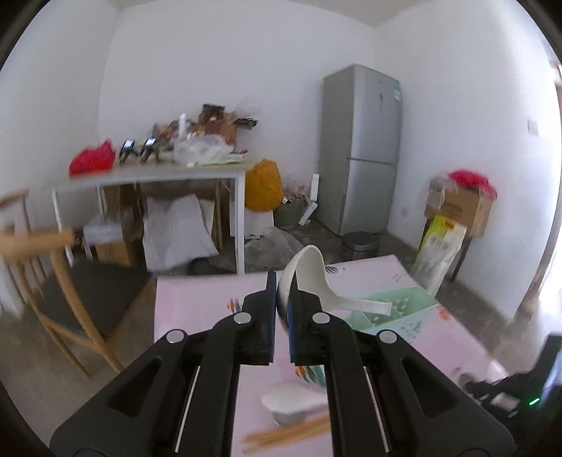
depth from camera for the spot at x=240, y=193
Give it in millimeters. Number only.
923

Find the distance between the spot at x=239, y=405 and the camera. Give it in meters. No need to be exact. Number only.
0.23

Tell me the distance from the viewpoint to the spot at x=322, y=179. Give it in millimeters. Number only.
2178

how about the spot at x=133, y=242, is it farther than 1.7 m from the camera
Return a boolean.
false

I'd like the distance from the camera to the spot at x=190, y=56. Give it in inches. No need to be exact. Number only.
60

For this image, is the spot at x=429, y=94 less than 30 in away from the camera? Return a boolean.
false

